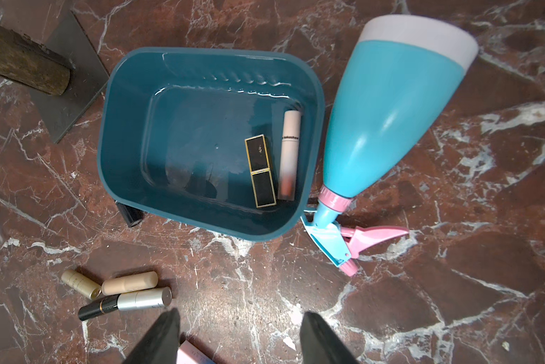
Compute the up-down displacement of the dark plate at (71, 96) from the gripper's pointing axis in the end effector's frame. (Unit: inches)
1.4 up
Which way is the black-and-gold lipstick from the gripper, left or right?
right
What distance is the pale pink tube from the robot's fingertips? (Unit: inches)
7.5
